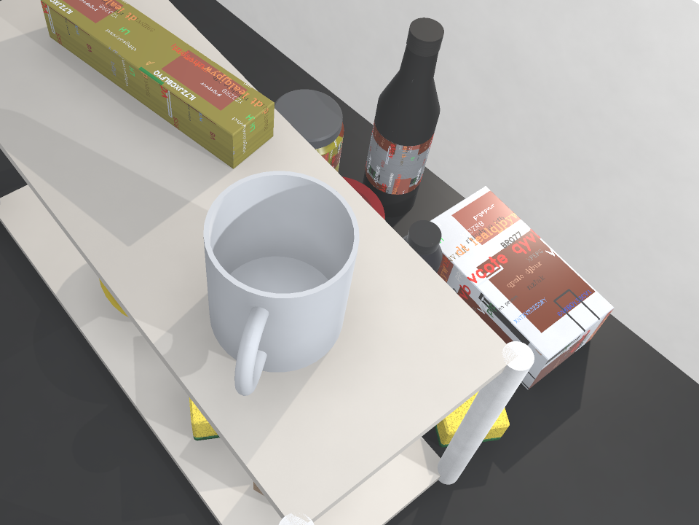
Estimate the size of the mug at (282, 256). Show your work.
Actual span: about 12.4 cm
Opposite edges: (276, 170), (291, 370)
Span in the image = sqrt((291 - 276)^2 + (370 - 170)^2) = 201 px
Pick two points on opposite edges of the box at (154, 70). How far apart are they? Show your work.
Actual span: about 5.5 cm
Opposite edges: (135, 98), (178, 38)
Span in the image = sqrt((178 - 135)^2 + (98 - 38)^2) = 74 px
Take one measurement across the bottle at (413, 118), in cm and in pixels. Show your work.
Actual span: about 5.8 cm
Opposite edges: (375, 111), (436, 123)
Span in the image = sqrt((436 - 375)^2 + (123 - 111)^2) = 62 px
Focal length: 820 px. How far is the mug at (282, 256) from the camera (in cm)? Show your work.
Distance from the camera = focal length * actual span / span in the image = 820 * 12.4 / 201 = 50.6 cm
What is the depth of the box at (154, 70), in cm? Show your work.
Distance from the camera = focal length * actual span / span in the image = 820 * 5.5 / 74 = 60.9 cm
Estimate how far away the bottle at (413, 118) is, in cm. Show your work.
Distance from the camera = focal length * actual span / span in the image = 820 * 5.8 / 62 = 76.7 cm
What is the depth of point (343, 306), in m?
0.493
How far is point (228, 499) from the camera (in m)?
0.684
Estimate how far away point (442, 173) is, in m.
1.323
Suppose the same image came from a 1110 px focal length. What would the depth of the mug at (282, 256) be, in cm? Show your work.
Distance from the camera = focal length * actual span / span in the image = 1110 * 12.4 / 201 = 68.5 cm
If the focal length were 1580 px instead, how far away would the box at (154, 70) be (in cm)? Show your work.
Distance from the camera = focal length * actual span / span in the image = 1580 * 5.5 / 74 = 117.4 cm
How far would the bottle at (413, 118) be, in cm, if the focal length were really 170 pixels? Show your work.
Distance from the camera = focal length * actual span / span in the image = 170 * 5.8 / 62 = 15.9 cm
